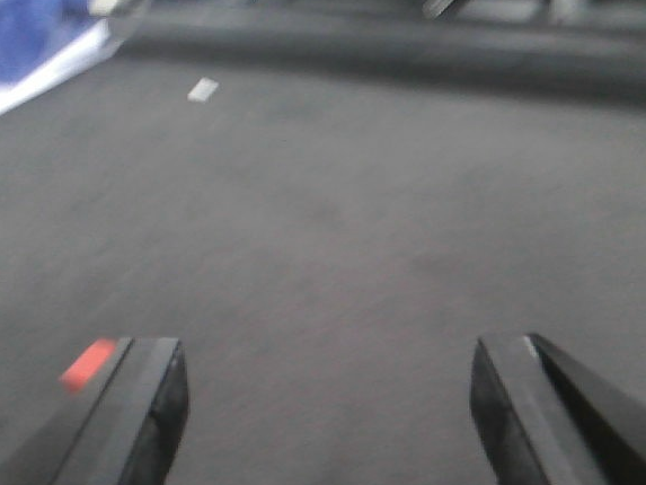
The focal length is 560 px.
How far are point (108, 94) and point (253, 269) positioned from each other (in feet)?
1.76

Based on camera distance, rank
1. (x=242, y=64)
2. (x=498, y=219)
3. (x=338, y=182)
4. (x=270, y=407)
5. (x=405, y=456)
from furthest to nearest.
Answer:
(x=242, y=64)
(x=338, y=182)
(x=498, y=219)
(x=270, y=407)
(x=405, y=456)

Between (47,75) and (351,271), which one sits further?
(47,75)

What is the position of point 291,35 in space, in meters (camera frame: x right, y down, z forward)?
(-0.054, -0.354, 0.940)

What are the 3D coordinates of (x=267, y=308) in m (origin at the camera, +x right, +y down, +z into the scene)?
(-0.051, 0.061, 0.517)

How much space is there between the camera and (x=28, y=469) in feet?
0.26

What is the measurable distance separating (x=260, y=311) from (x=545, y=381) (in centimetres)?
42.5

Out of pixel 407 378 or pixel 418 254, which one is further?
pixel 418 254

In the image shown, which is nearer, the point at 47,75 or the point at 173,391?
the point at 173,391

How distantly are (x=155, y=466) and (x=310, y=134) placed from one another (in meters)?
0.71

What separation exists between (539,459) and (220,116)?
805 millimetres

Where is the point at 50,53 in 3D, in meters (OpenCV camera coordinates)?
(-0.547, -0.380, 1.111)

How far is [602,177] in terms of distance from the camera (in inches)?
26.47

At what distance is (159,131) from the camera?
2.639 ft

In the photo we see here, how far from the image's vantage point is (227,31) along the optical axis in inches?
38.28

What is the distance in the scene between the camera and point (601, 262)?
21.85 inches

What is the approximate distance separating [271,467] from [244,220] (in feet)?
0.97

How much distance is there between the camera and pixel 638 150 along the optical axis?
0.72 meters

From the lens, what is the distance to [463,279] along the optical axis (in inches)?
21.36

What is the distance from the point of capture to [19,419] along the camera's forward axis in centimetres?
42.6

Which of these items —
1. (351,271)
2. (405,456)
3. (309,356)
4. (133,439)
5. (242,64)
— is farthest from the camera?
(242,64)

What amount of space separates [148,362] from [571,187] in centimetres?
64.5

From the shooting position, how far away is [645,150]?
0.72 metres
